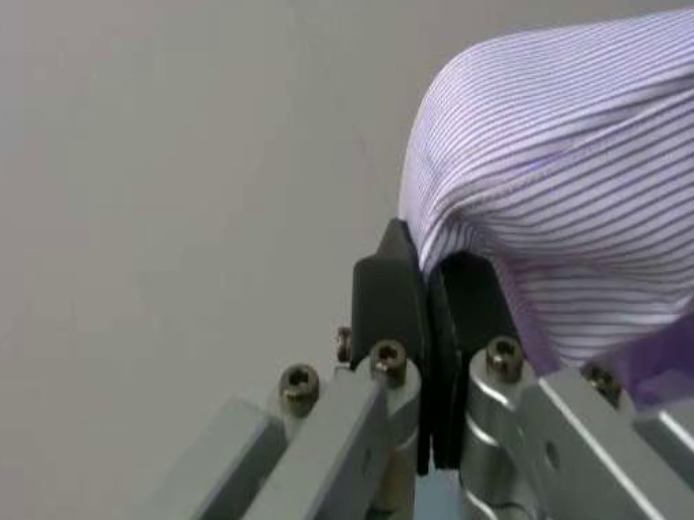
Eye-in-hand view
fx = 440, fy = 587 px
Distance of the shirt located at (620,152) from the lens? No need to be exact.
Its depth is about 10 cm.
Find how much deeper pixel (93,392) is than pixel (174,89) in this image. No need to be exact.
Pixel (93,392) is farther by 10 cm.
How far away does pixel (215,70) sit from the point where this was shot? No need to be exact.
62 cm, roughly.
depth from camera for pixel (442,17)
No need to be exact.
Depth: 64 cm.
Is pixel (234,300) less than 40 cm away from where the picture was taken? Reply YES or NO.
NO
